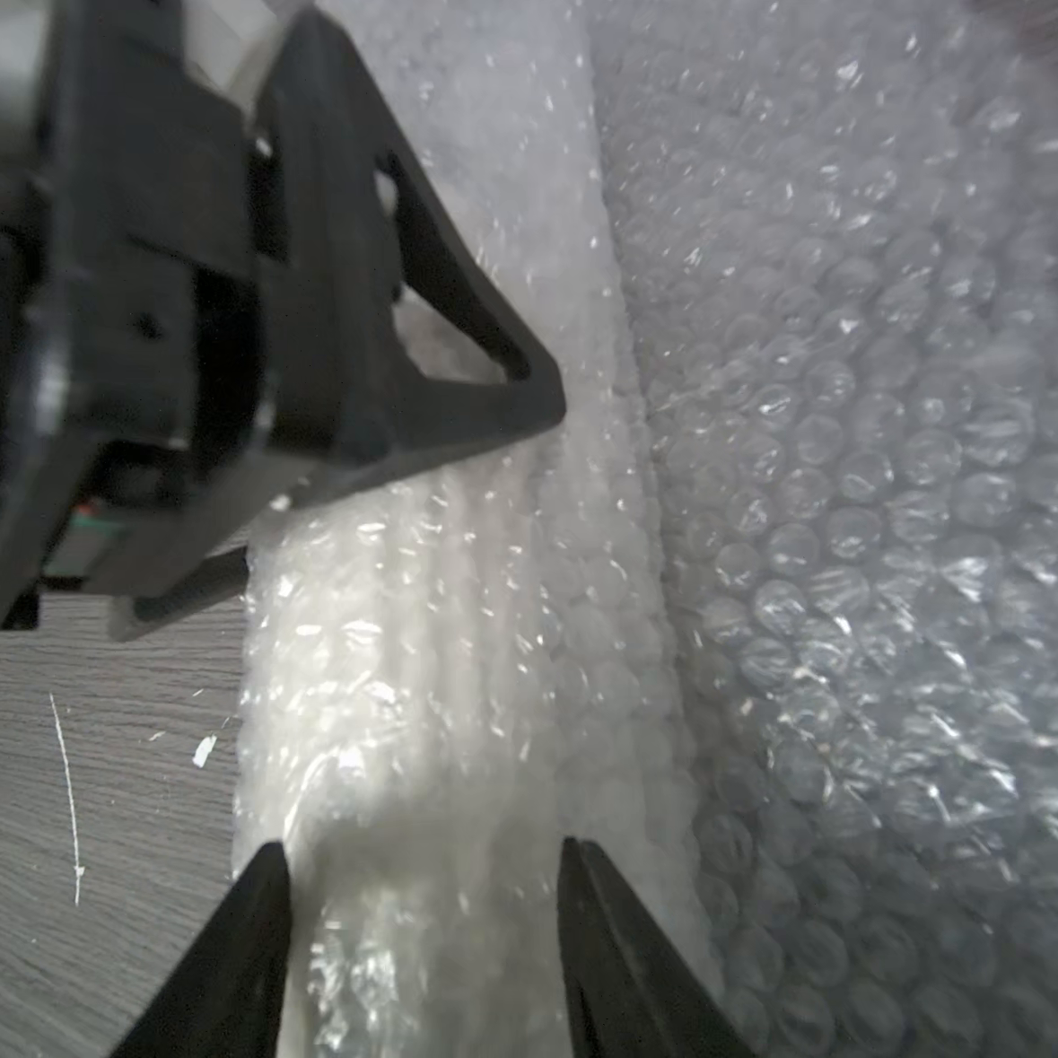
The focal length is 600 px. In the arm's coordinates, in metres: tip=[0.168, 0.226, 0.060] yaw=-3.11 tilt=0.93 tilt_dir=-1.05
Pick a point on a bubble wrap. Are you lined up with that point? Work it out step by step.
Bubble wrap: pixel (993, 499)
Going straight down, the gripper lands at: (445, 868)
Gap right in the image ≈ 0.087 m
Gap up in the image ≈ 0.057 m
Image right, in the arm's axes = (cos(yaw), sin(yaw)) = (cos(-3.11), sin(-3.11)) = (-1.000, -0.032)
Image up, in the arm's axes = (-sin(yaw), cos(yaw)) = (0.032, -1.000)
Move = gap right × image right + gap up × image up = 0.087 × (-1.000, -0.032) + 0.057 × (0.032, -1.000) = (-0.085, -0.060) m
New position = tip + move = (0.168, 0.226) + (-0.085, -0.060) = (0.083, 0.166) m
Length of the move = √((-0.085)² + (-0.060)²) = 0.104 m
Lined up (within 0.02 m)? 0.104 ≥ 0.02, so no
